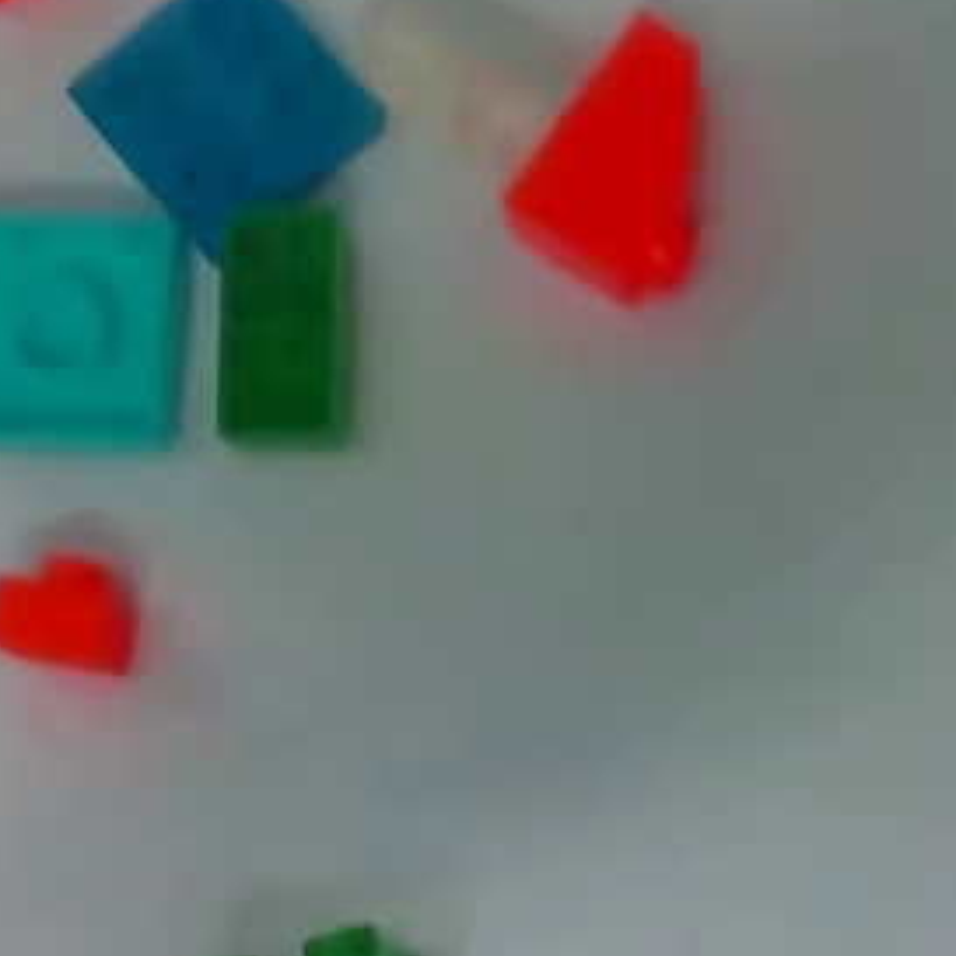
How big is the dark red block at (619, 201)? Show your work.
Physical span ~ 2.9 cm
Edges: (569, 270), (700, 92)
Span in the image = sqrt((700 - 569)**2 + (270 - 92)**2) = 221 px
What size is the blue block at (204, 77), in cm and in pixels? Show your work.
Physical span ~ 3.4 cm
Edges: (151, 15), (303, 194)
Span in the image = sqrt((303 - 151)**2 + (194 - 15)**2) = 235 px
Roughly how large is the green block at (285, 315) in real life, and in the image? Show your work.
Physical span ~ 3.3 cm
Edges: (285, 208), (285, 446)
Span in the image = 446 - 208 = 238 px
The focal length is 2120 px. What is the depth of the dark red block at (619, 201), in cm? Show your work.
Distance from the camera = focal length * physical span / span in the image = 2120 * 2.9 / 221 = 27.8 cm
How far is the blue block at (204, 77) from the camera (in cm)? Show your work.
Distance from the camera = focal length * physical span / span in the image = 2120 * 3.4 / 235 = 30.7 cm
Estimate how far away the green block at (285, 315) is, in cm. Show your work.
Distance from the camera = focal length * physical span / span in the image = 2120 * 3.3 / 238 = 29.4 cm
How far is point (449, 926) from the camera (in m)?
0.271
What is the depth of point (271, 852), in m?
0.276
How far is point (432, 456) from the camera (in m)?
0.286
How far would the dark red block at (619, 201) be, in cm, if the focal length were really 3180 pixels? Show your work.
Distance from the camera = focal length * physical span / span in the image = 3180 * 2.9 / 221 = 41.7 cm
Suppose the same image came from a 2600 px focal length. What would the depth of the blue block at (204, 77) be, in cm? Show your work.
Distance from the camera = focal length * physical span / span in the image = 2600 * 3.4 / 235 = 37.6 cm
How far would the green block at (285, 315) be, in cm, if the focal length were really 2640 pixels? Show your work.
Distance from the camera = focal length * physical span / span in the image = 2640 * 3.3 / 238 = 36.6 cm
